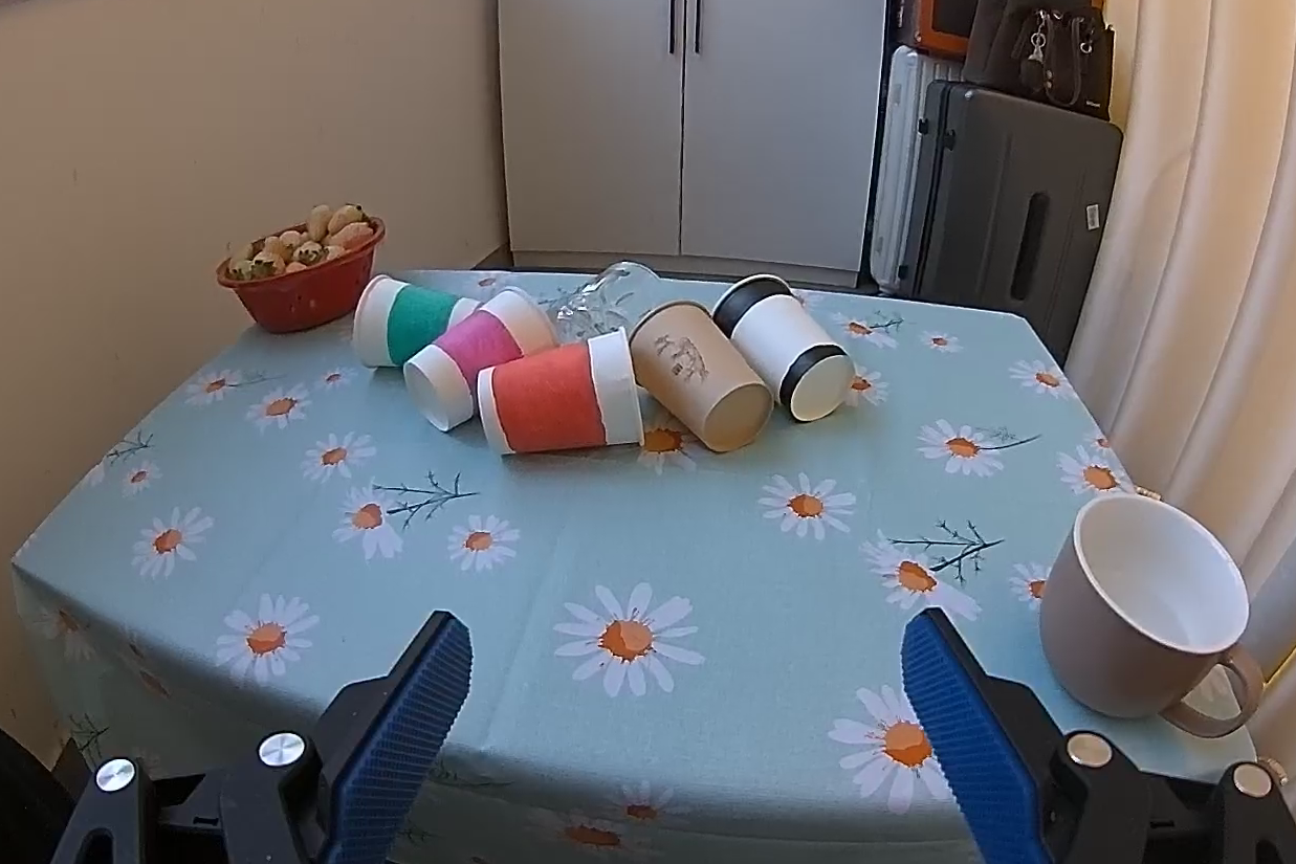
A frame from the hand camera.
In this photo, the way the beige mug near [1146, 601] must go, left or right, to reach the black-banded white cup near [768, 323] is left.
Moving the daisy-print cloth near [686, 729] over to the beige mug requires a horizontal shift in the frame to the right.
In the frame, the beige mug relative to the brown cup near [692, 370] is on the right.
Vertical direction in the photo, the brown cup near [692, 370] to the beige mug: down.
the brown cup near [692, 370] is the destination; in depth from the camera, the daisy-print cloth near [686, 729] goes farther
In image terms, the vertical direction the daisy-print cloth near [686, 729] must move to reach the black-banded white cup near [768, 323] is up.
